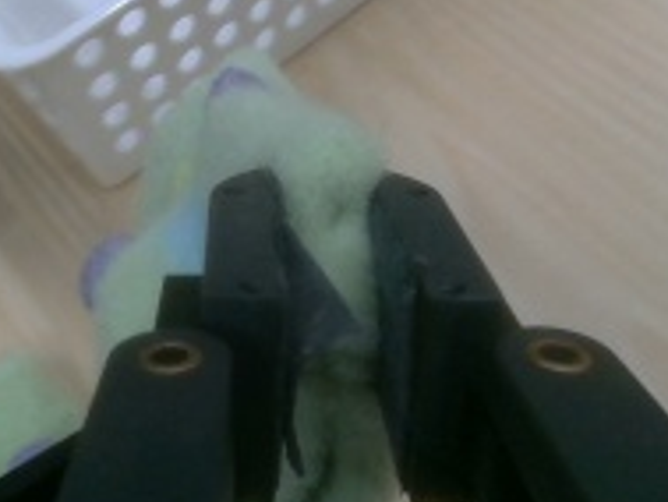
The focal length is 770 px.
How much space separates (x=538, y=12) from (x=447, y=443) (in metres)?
0.245

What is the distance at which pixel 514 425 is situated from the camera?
0.069 metres

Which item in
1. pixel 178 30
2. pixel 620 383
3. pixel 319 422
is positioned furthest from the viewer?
pixel 178 30

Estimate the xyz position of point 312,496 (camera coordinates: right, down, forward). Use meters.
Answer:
(-0.003, 0.031, 0.101)

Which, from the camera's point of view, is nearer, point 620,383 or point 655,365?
point 620,383

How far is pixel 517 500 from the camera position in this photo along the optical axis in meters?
0.072

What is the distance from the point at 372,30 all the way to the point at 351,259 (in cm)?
21.0

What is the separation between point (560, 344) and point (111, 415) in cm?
4.2

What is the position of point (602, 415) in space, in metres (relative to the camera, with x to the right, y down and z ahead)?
(0.021, 0.013, 0.066)

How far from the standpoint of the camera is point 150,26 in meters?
0.212

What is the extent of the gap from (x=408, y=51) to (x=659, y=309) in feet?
0.399

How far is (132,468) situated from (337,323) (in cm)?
3.9

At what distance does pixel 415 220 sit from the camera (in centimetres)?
9.4

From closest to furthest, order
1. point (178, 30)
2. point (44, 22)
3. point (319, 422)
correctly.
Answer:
point (319, 422)
point (178, 30)
point (44, 22)

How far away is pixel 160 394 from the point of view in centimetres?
6.5

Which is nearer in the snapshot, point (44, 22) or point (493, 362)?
point (493, 362)

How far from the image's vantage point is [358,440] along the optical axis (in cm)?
9.8

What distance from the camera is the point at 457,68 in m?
0.282

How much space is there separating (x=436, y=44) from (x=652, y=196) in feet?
0.299

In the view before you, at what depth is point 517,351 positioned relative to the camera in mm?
74

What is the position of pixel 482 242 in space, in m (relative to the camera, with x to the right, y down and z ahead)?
(0.046, -0.003, 0.252)

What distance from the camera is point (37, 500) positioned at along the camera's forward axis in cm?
6.4

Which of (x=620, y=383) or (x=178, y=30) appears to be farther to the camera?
(x=178, y=30)
